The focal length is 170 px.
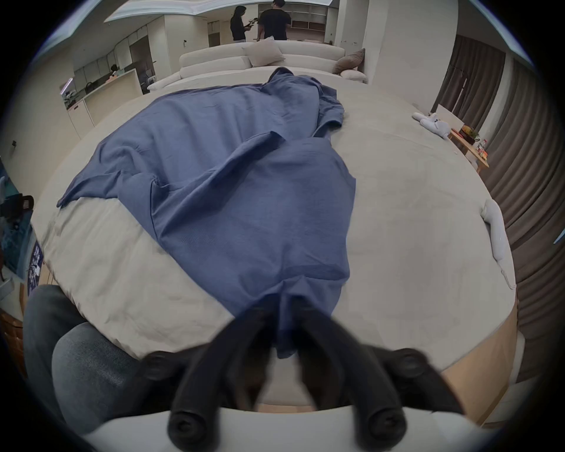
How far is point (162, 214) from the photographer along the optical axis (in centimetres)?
14.0

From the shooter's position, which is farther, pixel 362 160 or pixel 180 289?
pixel 362 160

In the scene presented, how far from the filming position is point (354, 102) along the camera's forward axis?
0.35 metres

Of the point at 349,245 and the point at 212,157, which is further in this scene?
the point at 212,157

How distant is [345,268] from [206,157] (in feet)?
0.69

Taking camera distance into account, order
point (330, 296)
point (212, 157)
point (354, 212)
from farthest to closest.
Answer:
point (212, 157), point (354, 212), point (330, 296)

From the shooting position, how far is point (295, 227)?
134 millimetres

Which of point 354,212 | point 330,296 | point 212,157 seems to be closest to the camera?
point 330,296

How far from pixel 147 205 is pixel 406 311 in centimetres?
28.2

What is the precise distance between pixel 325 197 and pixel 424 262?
13.4 centimetres

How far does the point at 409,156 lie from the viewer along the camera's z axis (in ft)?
0.76

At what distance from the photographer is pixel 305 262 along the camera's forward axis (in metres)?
0.12

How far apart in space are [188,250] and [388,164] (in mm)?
276

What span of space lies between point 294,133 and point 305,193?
13.5 cm

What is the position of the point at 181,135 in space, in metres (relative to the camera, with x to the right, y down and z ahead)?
(-0.170, -0.154, 0.222)

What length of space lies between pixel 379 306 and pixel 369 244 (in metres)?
0.06

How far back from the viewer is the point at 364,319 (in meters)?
0.12

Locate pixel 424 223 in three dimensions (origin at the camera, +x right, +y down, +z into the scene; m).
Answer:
(0.179, -0.004, 0.161)

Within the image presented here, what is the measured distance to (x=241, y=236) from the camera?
131mm

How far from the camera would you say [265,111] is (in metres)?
0.27

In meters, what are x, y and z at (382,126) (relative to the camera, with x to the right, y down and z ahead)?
(0.221, -0.218, 0.281)

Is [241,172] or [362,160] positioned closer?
[241,172]

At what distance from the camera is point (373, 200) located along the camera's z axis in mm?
173
